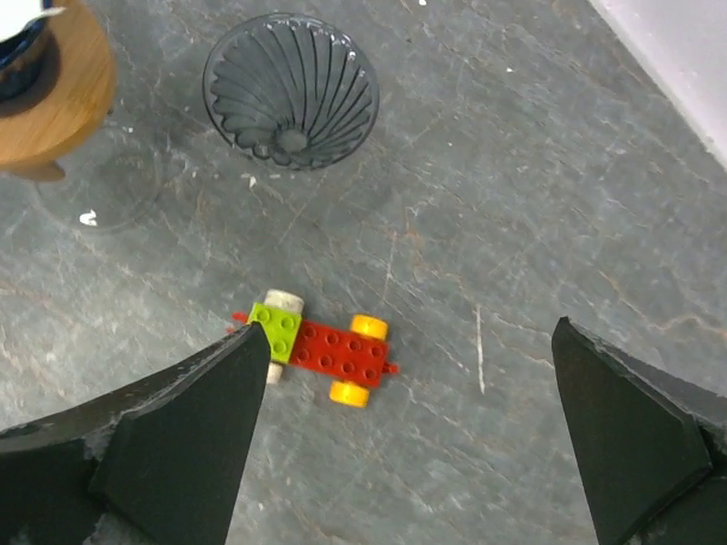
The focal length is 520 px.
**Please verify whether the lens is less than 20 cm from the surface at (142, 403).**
Yes

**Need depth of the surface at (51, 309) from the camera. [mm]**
371 mm

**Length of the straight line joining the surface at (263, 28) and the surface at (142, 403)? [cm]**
31.1 cm

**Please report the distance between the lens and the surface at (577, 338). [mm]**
124 mm

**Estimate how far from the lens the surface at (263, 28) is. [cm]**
34.3 cm

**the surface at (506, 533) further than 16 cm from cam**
Yes

